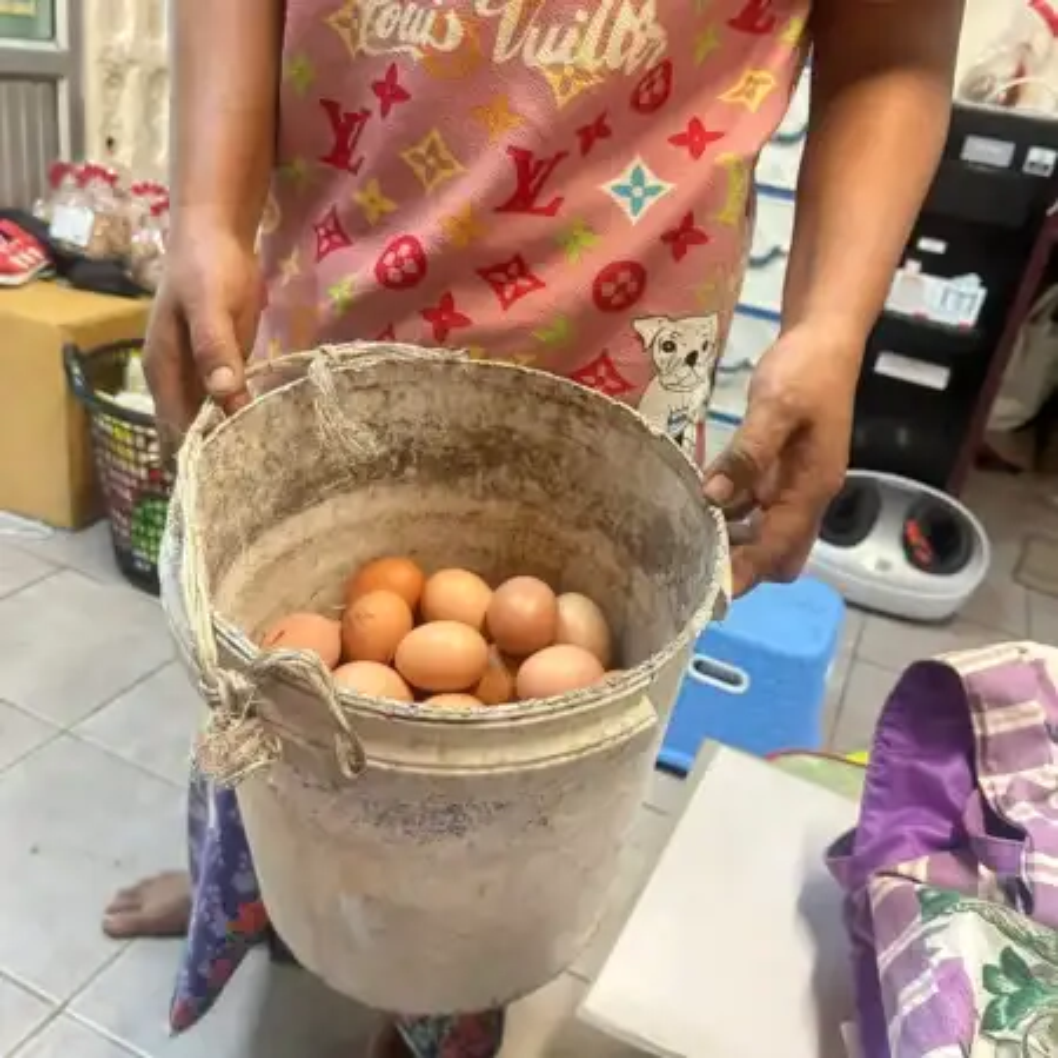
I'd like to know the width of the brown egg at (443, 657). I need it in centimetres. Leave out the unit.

4.1

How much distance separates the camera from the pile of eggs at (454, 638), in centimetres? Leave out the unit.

106.9

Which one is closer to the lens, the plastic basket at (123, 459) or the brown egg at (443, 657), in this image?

brown egg

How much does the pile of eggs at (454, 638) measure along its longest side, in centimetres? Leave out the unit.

20.5

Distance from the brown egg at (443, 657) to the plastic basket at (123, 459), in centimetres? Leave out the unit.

102.0

